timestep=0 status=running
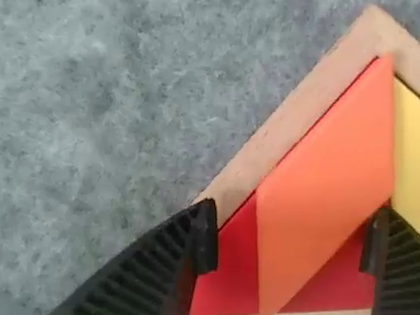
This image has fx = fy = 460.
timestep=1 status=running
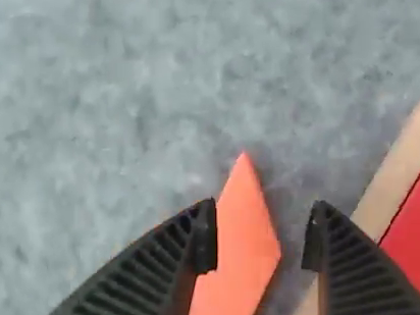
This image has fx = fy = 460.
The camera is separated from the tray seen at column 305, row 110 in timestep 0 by 0.121 m.
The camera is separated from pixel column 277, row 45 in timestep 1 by 0.151 m.
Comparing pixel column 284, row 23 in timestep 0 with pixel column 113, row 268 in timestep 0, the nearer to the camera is pixel column 113, row 268 in timestep 0.
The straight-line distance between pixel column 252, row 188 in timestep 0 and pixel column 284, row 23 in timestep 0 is 0.046 m.
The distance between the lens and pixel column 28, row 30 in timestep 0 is 0.130 m.
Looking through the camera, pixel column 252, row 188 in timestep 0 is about 0.126 m away.
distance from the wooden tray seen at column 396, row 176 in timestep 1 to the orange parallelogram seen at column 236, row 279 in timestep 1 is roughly 0.059 m
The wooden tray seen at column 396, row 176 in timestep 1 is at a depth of 0.134 m.
